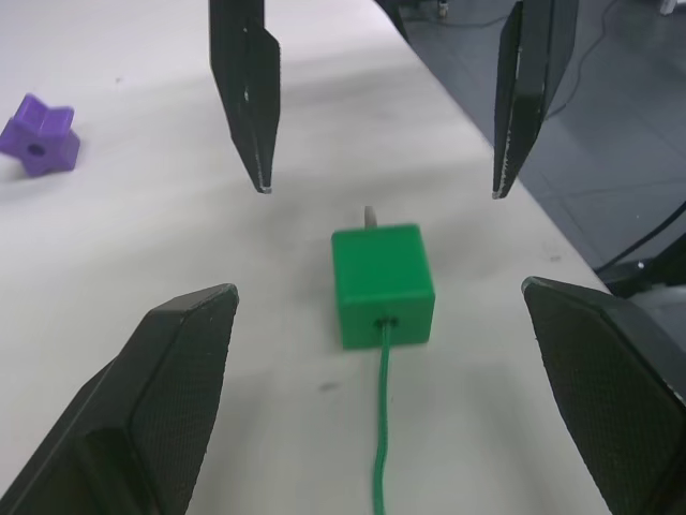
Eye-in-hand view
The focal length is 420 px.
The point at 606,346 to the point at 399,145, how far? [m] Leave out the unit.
0.166
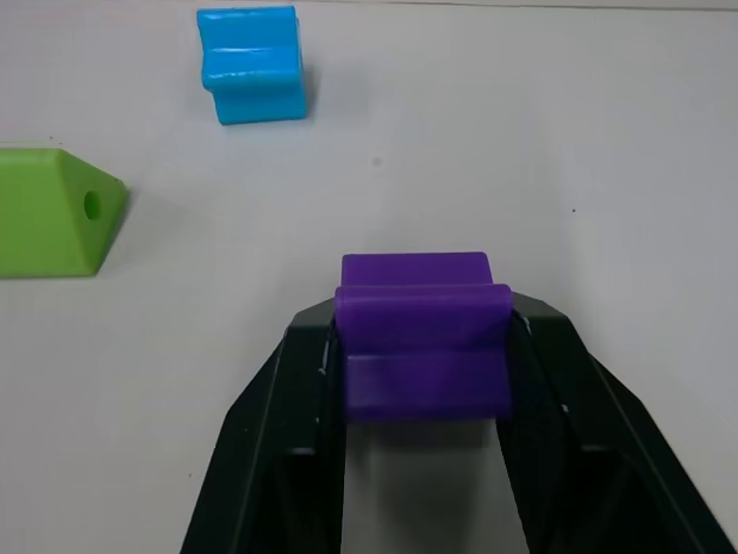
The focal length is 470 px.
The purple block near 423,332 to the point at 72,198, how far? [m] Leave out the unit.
0.092
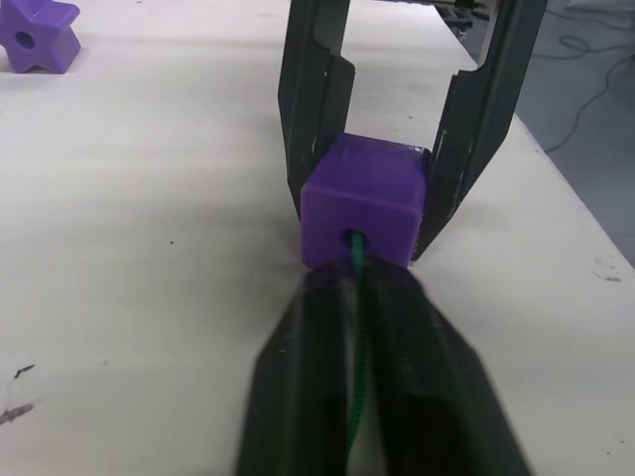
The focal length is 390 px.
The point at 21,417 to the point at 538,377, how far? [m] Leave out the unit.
0.117
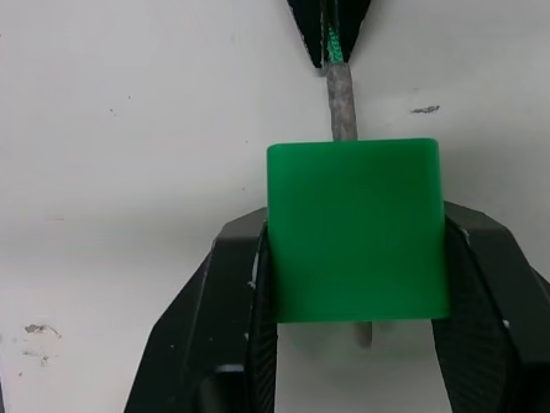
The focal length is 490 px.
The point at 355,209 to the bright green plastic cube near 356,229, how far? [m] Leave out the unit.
0.003
